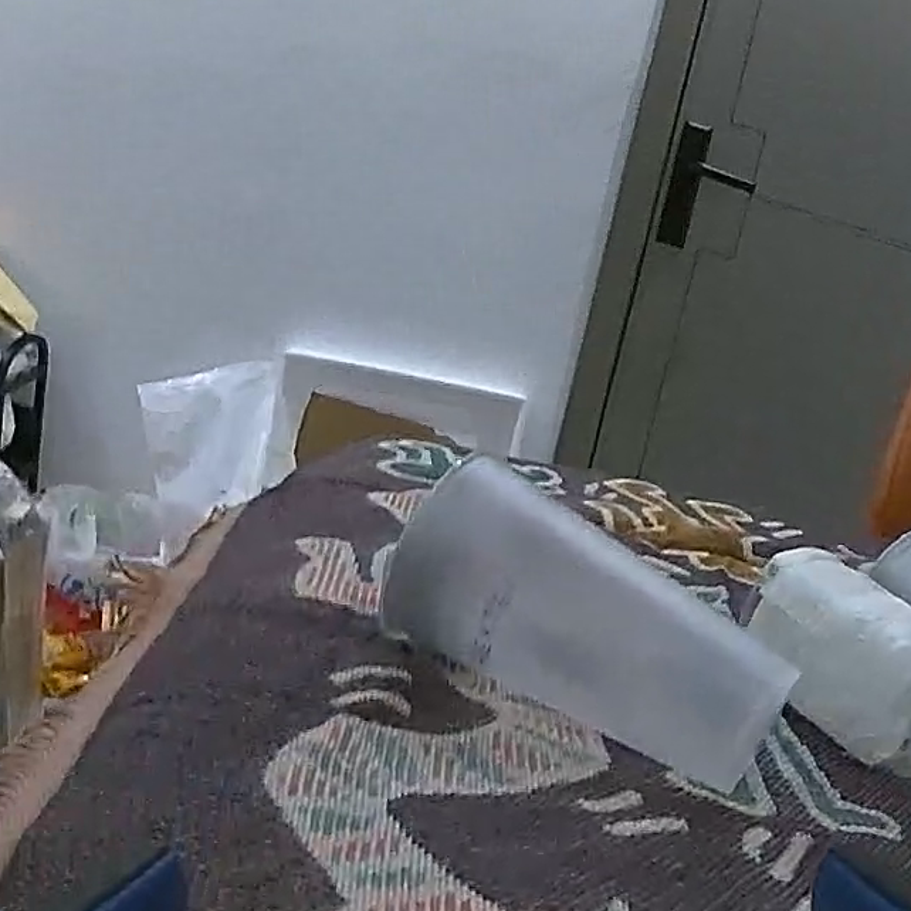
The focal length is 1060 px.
If x runs from the photo's left edge rightward, is the cup located at <503, 583>'s x minus the white roll located at <889, 686>'s x positive?
no
Suppose someone exchanges the positions of the cup located at <503, 583> and the white roll located at <889, 686>; where would the cup located at <503, 583> sit relative to the white roll located at <889, 686> in the photo, left or right?
right
